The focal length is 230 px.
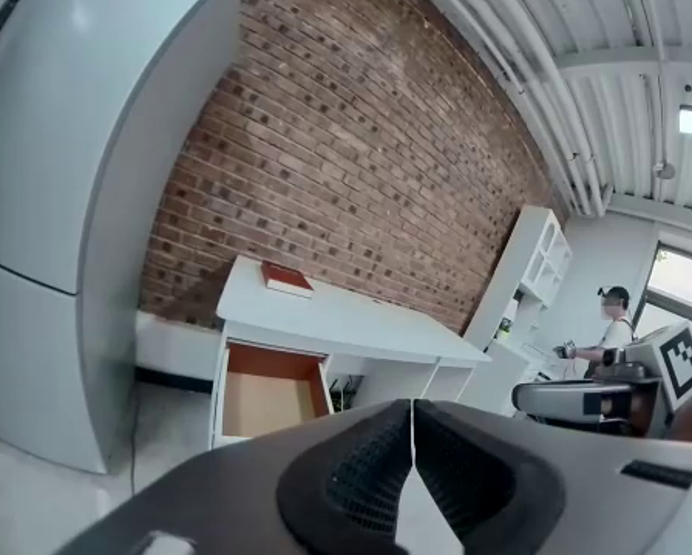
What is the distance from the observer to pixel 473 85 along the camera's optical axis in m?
1.163

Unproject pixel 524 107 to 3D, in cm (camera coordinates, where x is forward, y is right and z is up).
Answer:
(127.6, 133.5, 142.5)

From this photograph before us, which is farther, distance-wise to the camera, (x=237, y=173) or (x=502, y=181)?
(x=502, y=181)

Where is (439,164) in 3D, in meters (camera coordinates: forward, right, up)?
(1.278, 0.545, 0.710)

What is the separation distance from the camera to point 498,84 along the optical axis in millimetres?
1209

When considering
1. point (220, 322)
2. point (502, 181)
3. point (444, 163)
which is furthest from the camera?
point (502, 181)

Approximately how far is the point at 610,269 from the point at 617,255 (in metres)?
0.199

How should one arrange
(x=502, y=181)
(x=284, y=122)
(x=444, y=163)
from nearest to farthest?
(x=284, y=122), (x=444, y=163), (x=502, y=181)

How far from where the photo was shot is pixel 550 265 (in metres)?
1.619

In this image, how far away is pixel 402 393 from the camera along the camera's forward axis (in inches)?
43.01

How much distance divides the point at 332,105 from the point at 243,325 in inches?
40.38

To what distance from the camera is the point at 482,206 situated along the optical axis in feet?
4.950

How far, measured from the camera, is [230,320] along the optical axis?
21.34 inches

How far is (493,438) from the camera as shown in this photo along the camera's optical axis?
5.7 cm

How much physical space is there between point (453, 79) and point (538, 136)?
43.03 inches

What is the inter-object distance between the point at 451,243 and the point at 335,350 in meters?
1.200

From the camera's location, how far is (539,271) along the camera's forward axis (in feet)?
5.053

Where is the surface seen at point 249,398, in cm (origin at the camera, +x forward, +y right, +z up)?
(64.6, -29.7, -34.6)

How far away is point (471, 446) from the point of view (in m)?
0.060

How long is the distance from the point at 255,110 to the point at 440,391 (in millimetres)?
1699

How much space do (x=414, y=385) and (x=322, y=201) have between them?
3.307ft

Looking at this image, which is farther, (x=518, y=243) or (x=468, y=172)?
(x=518, y=243)

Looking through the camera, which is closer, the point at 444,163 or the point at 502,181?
the point at 444,163
